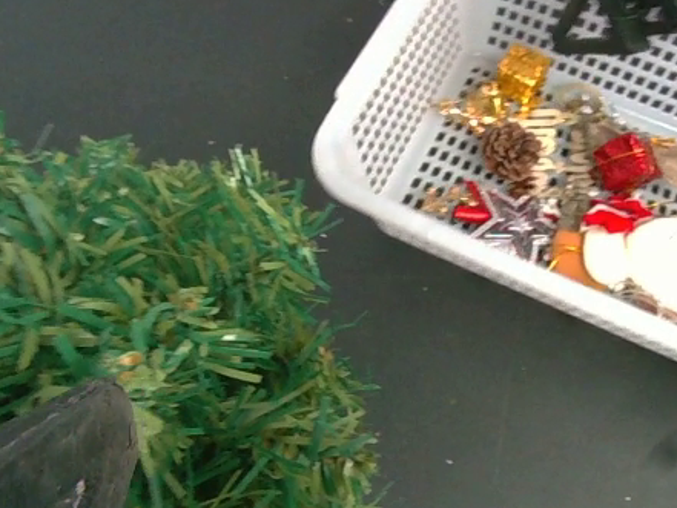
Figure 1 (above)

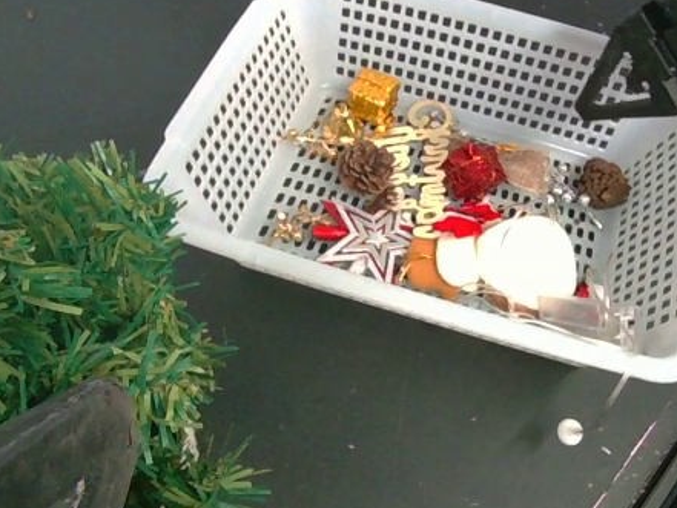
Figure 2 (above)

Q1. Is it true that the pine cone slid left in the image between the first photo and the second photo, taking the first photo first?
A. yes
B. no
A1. A

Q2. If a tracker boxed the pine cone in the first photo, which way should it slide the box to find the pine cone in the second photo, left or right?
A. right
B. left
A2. B

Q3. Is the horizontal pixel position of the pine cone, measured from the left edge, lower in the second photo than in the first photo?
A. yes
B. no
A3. A

